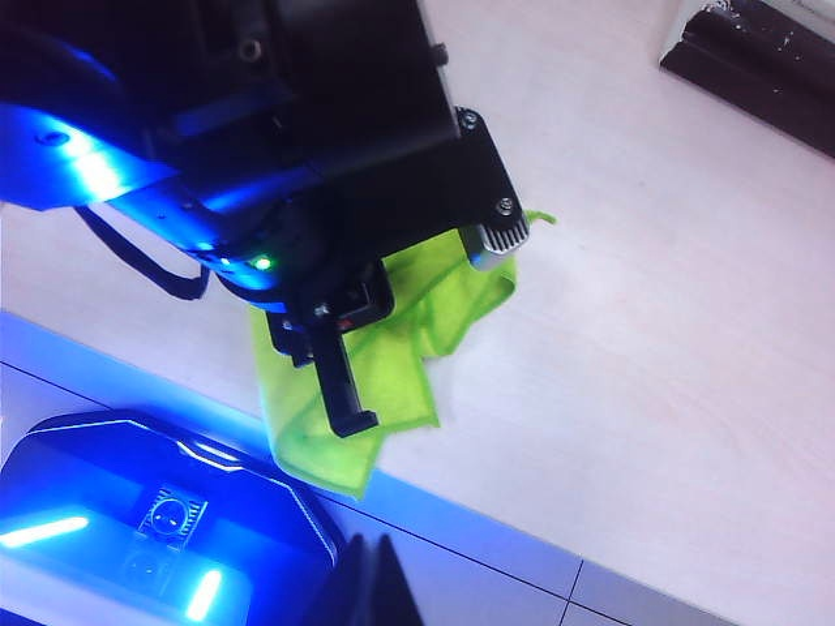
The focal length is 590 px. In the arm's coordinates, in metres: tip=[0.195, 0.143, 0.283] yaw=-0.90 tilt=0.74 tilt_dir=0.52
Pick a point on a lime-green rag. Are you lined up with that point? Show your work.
Lime-green rag: pixel (441, 294)
Where the gripper would land, going straight down: (353, 450)
Error right in the picture ~ 0.047 m
Error up in the picture ~ 0.092 m
Picture right, in the arm's axes = (cos(yaw), sin(yaw)) = (cos(-0.90), sin(-0.90)) = (0.622, -0.783)
Picture up, in the arm's axes = (-sin(yaw), cos(yaw)) = (0.783, 0.622)
Move = error right * picture right + error up * picture up = 0.047 * (0.622, -0.783) + 0.092 * (0.783, 0.622) = (0.101, 0.020) m
New position = tip + move = (0.195, 0.143) + (0.101, 0.020) = (0.296, 0.163) m
Length of the move = sqrt(0.101**2 + 0.020**2) = 0.103 m
Lined up (within 0.02 m)? 0.103 >= 0.02, so no
